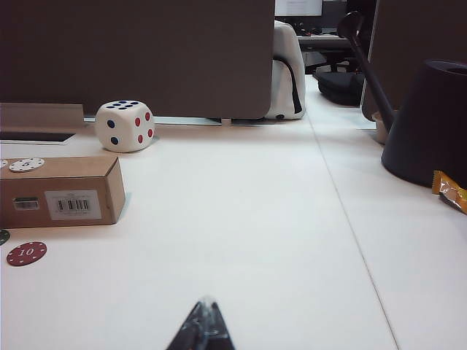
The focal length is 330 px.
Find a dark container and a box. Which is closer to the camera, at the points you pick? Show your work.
Dark container: pixel (431, 124), depth ≈ 48.1 cm
Box: pixel (58, 189), depth ≈ 39.0 cm
Depths: 39.0 < 48.1
Closer to the camera: box
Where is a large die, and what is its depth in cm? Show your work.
Pixel: (125, 125)
Opposite edges: (124, 100), (124, 152)
Size in the image = 152 - 100 = 52 px
Actual size ≈ 10.1 cm
Distance = focal length × actual size / size in the image = 330 × 10.1 / 52 = 64.1 cm
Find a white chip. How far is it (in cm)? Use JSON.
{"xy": [27, 165], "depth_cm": 40.8}
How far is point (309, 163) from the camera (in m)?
0.585
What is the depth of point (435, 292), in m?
0.315
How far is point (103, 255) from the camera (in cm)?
36.2
